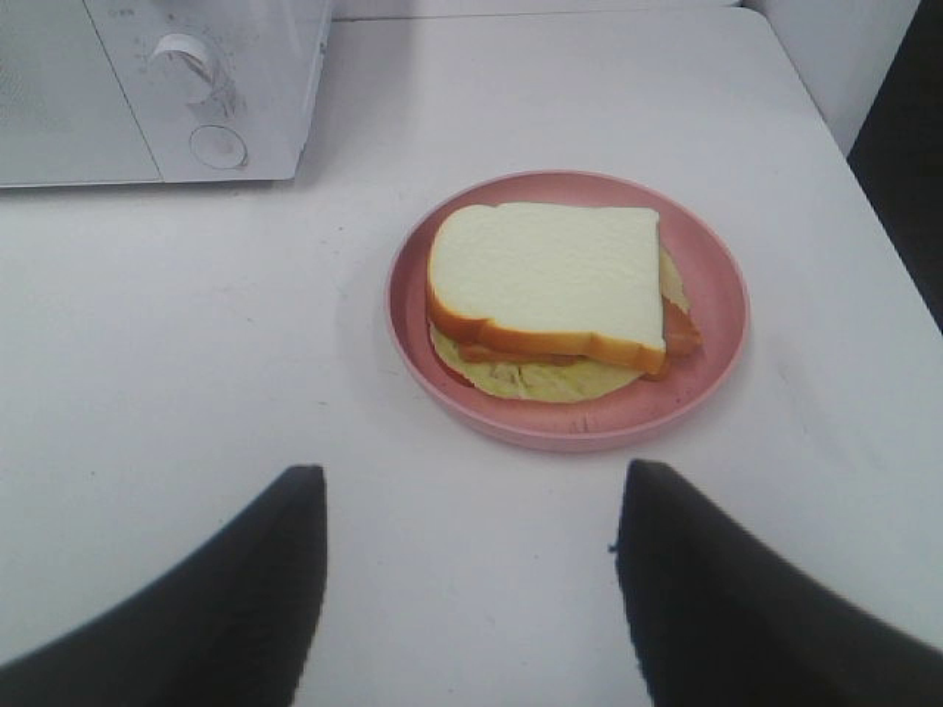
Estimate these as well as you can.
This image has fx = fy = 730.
Input: If I push the round button at pixel (217, 146) from its left side, will it move toward the centre or away from the centre of the photo?
Output: toward the centre
Input: Suppose two copies of the round button at pixel (217, 146) slid sideways at the same speed in opposite directions. Which way, left or right, is the one that exits the photo last going?
Output: right
Input: Which direction of camera yaw, right or left, would take the plate at pixel (626, 416) farther from the middle of the image?
Output: left
Input: To move the microwave at pixel (123, 92) away from the middle of the image, do I slide it left or right?
Output: left
Input: Suppose you tipped the photo onto its side so its top edge faced right. Which of the sandwich at pixel (557, 302) or the round button at pixel (217, 146) would sit nearer the right edge?
Output: the round button
